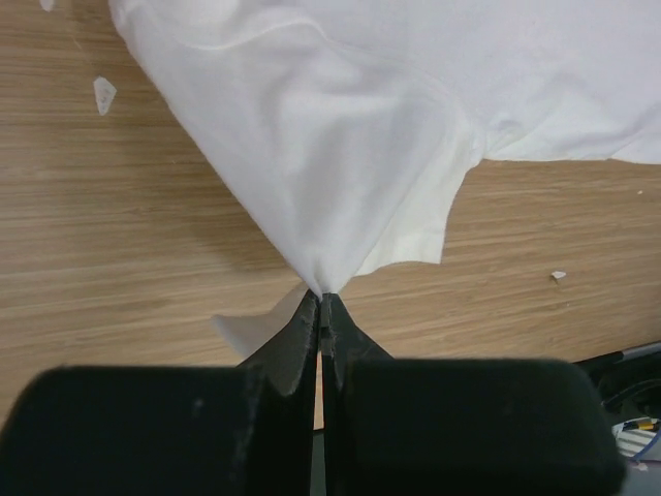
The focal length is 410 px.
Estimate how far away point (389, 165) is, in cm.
23.9
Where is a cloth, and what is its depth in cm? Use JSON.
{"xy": [345, 116], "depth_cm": 22.4}
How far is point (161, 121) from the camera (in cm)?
20.1
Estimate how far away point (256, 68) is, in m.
0.203
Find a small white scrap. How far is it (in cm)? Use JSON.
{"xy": [104, 90], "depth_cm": 18.9}
